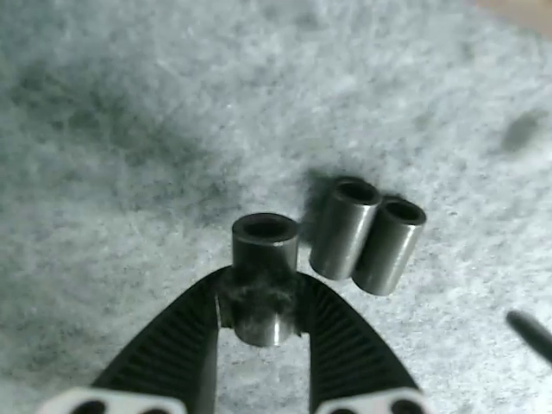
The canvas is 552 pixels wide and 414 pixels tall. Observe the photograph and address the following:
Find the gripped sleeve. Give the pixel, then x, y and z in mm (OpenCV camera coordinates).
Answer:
(263, 251), at (-6, 11, 98)

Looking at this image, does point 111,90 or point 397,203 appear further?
point 397,203

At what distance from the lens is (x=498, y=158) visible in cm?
13.2

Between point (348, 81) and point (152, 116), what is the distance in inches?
2.39

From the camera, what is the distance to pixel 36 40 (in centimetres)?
10.6

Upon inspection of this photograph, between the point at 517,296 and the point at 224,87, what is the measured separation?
5.92 inches

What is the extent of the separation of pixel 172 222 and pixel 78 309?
62mm

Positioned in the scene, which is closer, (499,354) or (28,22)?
(28,22)

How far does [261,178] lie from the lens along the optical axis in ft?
0.44

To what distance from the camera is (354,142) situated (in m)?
0.13

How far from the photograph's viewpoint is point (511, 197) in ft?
0.46

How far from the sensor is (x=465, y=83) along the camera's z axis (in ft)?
0.39

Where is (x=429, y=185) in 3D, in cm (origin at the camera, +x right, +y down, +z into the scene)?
(5.1, -0.8, 13.8)

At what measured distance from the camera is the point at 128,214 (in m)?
0.14

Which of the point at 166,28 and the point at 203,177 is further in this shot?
the point at 203,177

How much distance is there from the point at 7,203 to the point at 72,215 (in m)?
0.02

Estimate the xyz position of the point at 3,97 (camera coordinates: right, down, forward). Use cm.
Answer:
(-8.2, -3.2, 11.3)

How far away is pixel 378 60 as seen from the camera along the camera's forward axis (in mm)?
113
